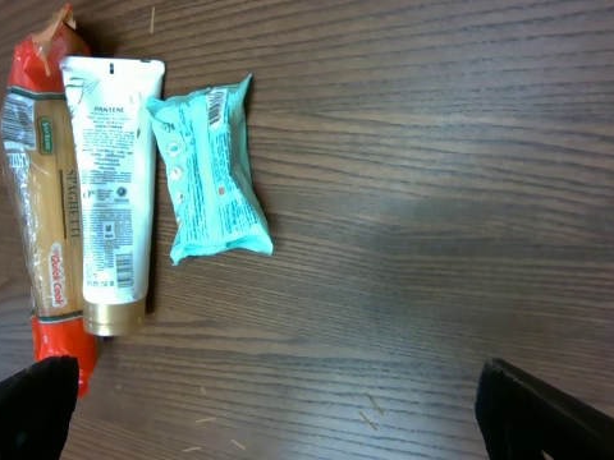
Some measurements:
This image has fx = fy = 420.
<question>Along the gripper's pointing direction, how far is the fingertip plane from the label located at (54, 256)? Reply in plain English.</question>
<answer>Approximately 21.1 cm.</answer>
<question>vertical distance from gripper axis to the black barcode located at (17, 128) (gripper frame)? Reply in plain English.</question>
<answer>Shift 1.1 cm up to line up.</answer>
<question>To get my fingers lined up with the label located at (54, 256), which way and how far do I move sideways? Reply in plain English.</question>
<answer>Roughly 17.3 cm left for the label located at (54, 256).</answer>
<question>How far ahead, along the approach direction, is the black barcode located at (17, 128) from the gripper fingers? Reply in plain English.</question>
<answer>Approximately 24.0 cm.</answer>
